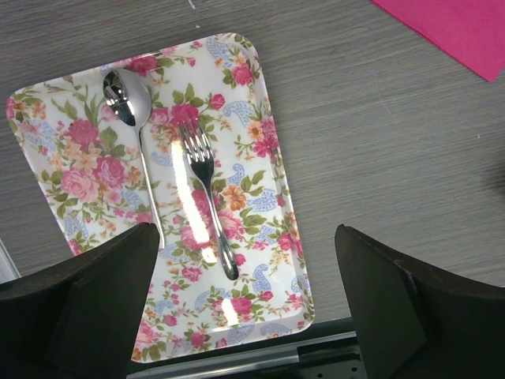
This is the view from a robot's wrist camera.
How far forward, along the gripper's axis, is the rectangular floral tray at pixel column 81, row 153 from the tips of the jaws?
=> About 12 cm
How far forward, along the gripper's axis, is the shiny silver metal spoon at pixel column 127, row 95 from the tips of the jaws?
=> About 13 cm
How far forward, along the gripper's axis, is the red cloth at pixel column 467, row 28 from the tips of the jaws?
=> About 18 cm
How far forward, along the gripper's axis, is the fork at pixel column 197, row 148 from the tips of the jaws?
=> About 12 cm
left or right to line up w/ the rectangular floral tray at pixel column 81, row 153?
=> Left
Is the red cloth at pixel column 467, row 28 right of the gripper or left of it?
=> Right
